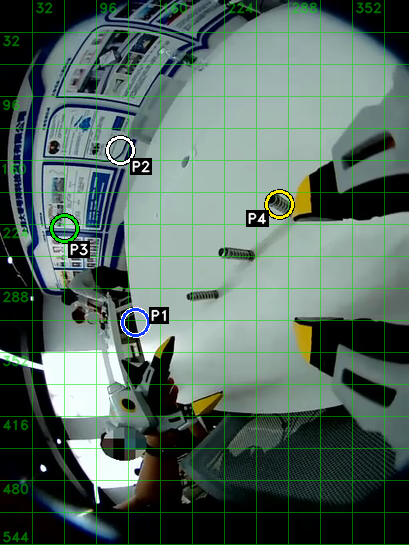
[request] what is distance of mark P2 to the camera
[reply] about 1550 mm
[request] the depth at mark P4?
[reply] about 168 mm
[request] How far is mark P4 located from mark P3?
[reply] about 3080 mm
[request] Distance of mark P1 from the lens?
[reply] about 2381 mm
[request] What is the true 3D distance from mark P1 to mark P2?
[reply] about 2298 mm
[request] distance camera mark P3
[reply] about 2070 mm
